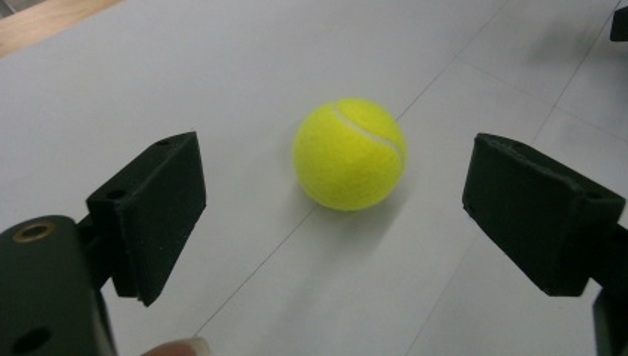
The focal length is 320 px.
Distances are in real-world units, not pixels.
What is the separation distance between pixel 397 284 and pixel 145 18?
329 millimetres

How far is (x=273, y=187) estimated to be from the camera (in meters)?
0.22

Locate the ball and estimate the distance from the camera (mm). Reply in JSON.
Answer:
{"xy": [350, 155], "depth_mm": 163}

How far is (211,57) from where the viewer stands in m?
0.28

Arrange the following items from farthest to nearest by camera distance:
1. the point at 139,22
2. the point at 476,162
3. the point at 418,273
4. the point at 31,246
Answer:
the point at 139,22 > the point at 418,273 > the point at 476,162 > the point at 31,246

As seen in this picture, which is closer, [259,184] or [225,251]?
[225,251]

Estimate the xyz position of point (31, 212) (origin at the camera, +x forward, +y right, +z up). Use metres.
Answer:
(0.201, -0.178, -0.022)

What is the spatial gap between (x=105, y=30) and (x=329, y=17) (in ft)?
0.70

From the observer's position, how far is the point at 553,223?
0.229 ft

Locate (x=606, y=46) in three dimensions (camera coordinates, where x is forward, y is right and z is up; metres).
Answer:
(0.317, 0.290, 0.130)

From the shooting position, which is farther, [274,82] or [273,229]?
[274,82]

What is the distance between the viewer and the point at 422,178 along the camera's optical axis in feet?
0.74

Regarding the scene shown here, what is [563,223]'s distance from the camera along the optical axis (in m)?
0.07

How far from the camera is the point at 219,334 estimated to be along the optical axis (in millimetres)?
169

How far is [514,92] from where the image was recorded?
0.28 metres

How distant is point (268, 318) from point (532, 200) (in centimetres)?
14.4

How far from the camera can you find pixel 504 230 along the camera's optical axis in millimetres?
84

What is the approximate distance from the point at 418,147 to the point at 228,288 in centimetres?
16.4
